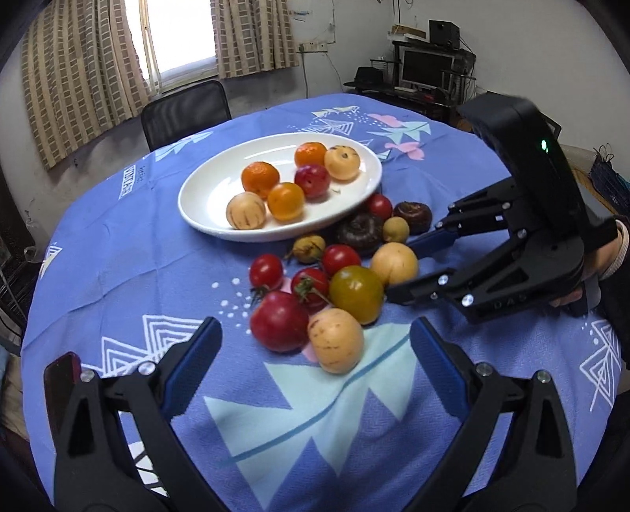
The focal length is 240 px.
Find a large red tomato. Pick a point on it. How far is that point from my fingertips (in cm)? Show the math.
Where the fingertips would meet: at (314, 313), depth ≈ 13.1 cm
Large red tomato: at (280, 321), depth ≈ 14.5 cm
Forward = object depth - fingertip depth = 14.5 - 13.1 = 1.4 cm
Right of the fingertips ≈ -2.2 cm
Down from the fingertips ≈ 1.0 cm
Straight-line distance = √(forward² + right² + down²) = √(1.4² + (-2.2)² + 1.0²) = 2.8 cm
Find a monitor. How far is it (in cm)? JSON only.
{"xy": [427, 67], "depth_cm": 121.0}
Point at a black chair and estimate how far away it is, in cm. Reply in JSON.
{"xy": [185, 110], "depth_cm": 86.9}
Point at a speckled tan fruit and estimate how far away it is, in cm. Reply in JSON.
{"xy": [336, 341], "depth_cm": 13.0}
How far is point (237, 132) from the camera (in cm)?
49.7
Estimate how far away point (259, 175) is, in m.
0.255
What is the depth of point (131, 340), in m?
0.161
